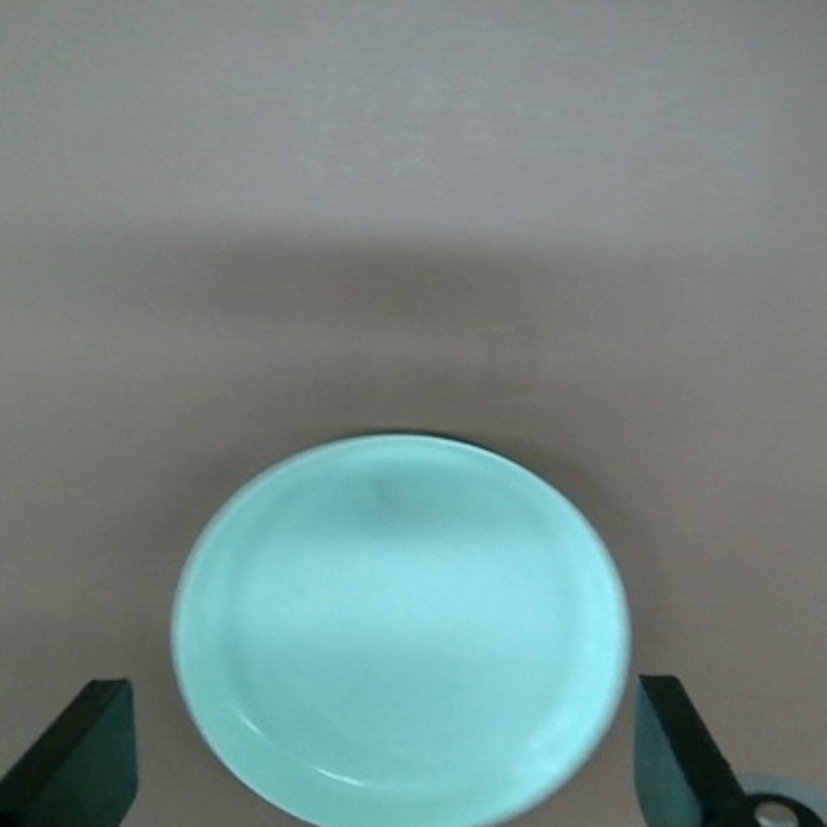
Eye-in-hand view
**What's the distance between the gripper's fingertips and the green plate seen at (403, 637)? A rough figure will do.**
21 centimeters.

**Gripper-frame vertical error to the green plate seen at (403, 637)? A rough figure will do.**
7 centimeters down.

